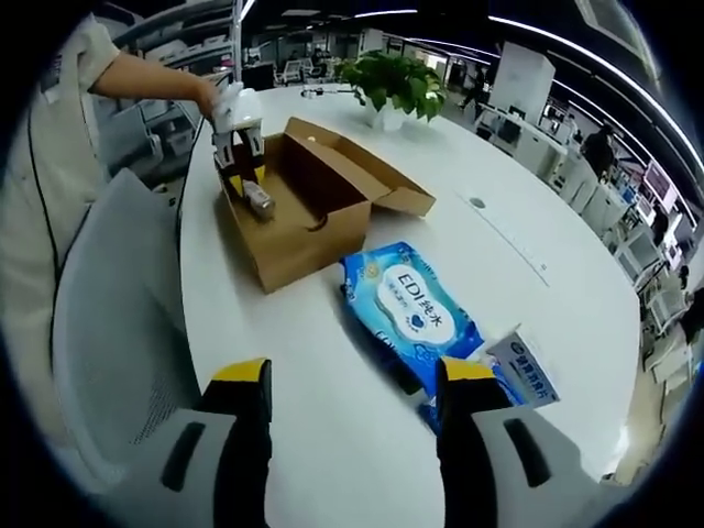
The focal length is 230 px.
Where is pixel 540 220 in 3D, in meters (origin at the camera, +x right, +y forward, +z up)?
(0.512, 0.474, 0.108)

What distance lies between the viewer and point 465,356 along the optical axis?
0.207m

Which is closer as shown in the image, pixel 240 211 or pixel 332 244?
pixel 332 244

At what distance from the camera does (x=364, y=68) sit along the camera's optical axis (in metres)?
0.514

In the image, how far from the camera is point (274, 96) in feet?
3.566

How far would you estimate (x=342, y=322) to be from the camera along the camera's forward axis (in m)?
0.267

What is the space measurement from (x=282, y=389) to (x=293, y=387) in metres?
0.012

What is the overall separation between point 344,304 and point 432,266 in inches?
5.79

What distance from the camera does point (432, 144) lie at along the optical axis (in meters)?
0.675

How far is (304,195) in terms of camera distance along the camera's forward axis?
1.350 feet

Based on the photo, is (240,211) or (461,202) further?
(461,202)

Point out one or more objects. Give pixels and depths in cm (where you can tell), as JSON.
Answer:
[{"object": "blue wet-wipe pack", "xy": [409, 309], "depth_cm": 24.1}, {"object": "tube", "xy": [257, 197], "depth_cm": 34.5}, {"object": "shoe box", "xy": [314, 226]}, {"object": "white table", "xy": [330, 385], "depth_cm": 21.8}, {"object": "mesh chair", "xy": [116, 330]}, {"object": "potted plant", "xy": [394, 83], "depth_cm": 53.5}]

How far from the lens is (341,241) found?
0.295 m

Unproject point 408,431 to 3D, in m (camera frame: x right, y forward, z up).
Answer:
(0.058, 0.189, -0.180)

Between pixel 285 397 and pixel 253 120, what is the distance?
355mm

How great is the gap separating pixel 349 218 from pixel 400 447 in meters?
0.266

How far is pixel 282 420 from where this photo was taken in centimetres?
18.7

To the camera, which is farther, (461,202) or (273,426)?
(461,202)
